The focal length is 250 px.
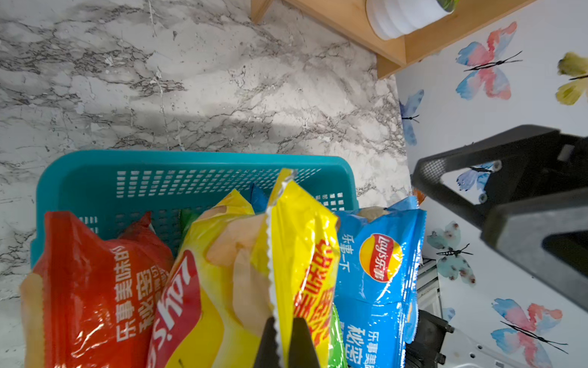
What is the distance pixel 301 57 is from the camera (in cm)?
49.4

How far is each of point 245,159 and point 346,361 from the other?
0.204m

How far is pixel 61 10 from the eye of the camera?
10.83 inches

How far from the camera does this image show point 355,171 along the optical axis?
21.95 inches

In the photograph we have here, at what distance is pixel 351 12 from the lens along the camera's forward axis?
47.9cm

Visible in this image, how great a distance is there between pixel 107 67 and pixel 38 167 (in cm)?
13.1

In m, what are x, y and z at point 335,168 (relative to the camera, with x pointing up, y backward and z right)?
(0.021, -0.376, 0.061)

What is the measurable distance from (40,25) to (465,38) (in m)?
0.787

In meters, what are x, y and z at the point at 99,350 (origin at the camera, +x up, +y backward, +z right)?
(-0.076, -0.118, -0.095)

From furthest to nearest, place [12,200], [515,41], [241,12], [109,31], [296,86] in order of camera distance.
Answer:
1. [515,41]
2. [296,86]
3. [241,12]
4. [109,31]
5. [12,200]

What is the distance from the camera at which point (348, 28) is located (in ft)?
1.538

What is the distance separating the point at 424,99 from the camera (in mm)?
707

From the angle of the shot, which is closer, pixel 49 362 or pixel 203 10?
pixel 49 362

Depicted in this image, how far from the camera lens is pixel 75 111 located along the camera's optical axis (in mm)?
274

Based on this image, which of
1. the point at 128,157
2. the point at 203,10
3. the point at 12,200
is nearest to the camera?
the point at 128,157

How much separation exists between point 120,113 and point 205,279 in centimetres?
27.9

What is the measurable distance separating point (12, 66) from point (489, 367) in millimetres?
644

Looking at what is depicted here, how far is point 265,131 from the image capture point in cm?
42.6

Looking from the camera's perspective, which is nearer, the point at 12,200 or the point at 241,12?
the point at 12,200

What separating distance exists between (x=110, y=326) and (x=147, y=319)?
0.023 m

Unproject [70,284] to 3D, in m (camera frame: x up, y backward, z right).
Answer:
(-0.043, -0.111, -0.102)

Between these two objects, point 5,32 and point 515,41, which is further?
point 515,41

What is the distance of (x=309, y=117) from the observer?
49.1 centimetres
